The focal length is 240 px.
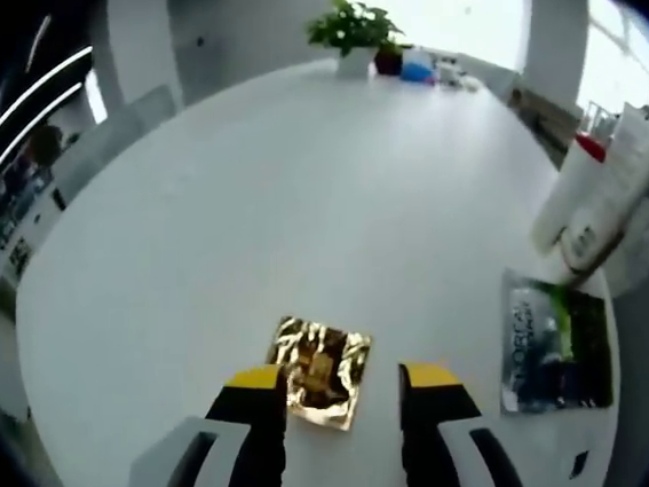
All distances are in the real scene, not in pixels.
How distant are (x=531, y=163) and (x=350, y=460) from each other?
1.611ft

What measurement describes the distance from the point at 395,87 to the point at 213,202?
0.647 metres

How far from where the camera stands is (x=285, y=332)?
0.504 feet

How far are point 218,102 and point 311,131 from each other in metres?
0.550

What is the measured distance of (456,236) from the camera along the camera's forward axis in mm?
197

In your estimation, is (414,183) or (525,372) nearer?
(525,372)

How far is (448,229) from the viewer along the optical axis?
0.667 feet

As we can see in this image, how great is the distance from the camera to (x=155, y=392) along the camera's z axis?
123 mm

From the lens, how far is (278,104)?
0.516 m

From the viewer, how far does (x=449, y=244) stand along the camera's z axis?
0.191 meters

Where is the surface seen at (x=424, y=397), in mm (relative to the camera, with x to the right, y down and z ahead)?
(37, 56, 72)

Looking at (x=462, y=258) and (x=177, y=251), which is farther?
(x=177, y=251)

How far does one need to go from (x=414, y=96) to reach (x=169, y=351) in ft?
2.315

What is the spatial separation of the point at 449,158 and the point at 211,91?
275.7 centimetres

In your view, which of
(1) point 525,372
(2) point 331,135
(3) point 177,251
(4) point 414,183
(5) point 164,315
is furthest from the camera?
(2) point 331,135

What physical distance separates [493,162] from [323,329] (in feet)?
1.134

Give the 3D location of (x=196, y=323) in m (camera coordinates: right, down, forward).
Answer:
(-0.099, 0.060, 0.161)

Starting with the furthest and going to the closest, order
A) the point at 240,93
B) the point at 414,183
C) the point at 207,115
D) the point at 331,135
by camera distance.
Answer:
the point at 240,93
the point at 207,115
the point at 331,135
the point at 414,183

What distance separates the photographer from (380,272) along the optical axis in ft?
0.589

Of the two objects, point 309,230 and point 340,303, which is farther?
point 309,230

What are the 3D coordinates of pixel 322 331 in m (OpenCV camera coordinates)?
(-0.002, 0.057, 0.152)

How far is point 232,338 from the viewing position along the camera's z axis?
5.99 inches

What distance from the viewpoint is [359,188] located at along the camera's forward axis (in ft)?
0.821
